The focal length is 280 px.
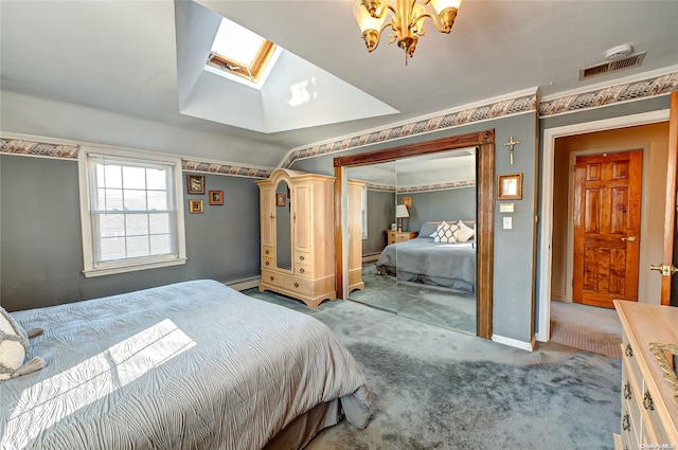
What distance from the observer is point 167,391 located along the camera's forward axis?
1.06m

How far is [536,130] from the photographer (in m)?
2.57

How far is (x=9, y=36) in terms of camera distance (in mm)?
1729

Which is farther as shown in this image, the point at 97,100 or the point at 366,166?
the point at 366,166

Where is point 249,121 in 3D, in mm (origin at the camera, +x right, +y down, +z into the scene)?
(-1154, -1338, 3570)

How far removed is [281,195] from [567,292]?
4.30 m

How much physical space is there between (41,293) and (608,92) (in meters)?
5.77

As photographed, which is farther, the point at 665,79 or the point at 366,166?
the point at 366,166

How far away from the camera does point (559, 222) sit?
3.86m

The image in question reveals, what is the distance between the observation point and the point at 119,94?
2533 mm

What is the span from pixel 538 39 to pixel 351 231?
2989 mm

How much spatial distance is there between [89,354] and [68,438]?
59 cm

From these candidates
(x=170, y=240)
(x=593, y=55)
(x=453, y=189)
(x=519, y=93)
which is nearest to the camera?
(x=593, y=55)

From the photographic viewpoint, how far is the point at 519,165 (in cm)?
257

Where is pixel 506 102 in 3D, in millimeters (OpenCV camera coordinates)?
(1568, -1148, 2588)

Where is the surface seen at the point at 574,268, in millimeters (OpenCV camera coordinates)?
(3265, 602, 3838)

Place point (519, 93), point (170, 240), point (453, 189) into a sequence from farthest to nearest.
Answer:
point (170, 240), point (453, 189), point (519, 93)

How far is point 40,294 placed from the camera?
2920 millimetres

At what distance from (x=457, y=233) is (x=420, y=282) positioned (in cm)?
102

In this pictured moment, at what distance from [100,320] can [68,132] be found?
2.38m

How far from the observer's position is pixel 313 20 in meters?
1.57

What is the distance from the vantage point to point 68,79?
2.25m

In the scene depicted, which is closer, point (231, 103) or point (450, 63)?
point (450, 63)
